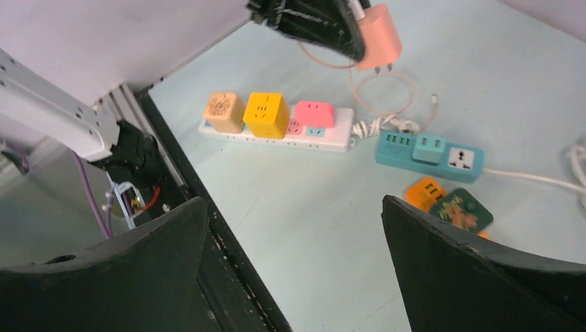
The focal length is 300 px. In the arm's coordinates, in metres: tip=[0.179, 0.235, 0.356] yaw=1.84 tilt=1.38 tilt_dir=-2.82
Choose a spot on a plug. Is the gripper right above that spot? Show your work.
Plug: at (379, 36)
Going straight down, the gripper lands at: (345, 284)
Gap right in the picture ≈ 0.062 m
Gap up in the picture ≈ 0.154 m
Picture right, in the arm's axes = (cos(yaw), sin(yaw)) = (cos(1.84), sin(1.84)) = (-0.266, 0.964)
Picture up, in the arm's axes = (-sin(yaw), cos(yaw)) = (-0.964, -0.266)
Move = gap right × picture right + gap up × picture up = 0.062 × (-0.266, 0.964) + 0.154 × (-0.964, -0.266) = (-0.165, 0.019) m
Goal = tip + move = (0.179, 0.235) + (-0.165, 0.019) = (0.014, 0.254) m
Length of the move = √((-0.165)² + 0.019²) = 0.166 m
Lined up (within 0.02 m)? 0.166 ≥ 0.02, so no
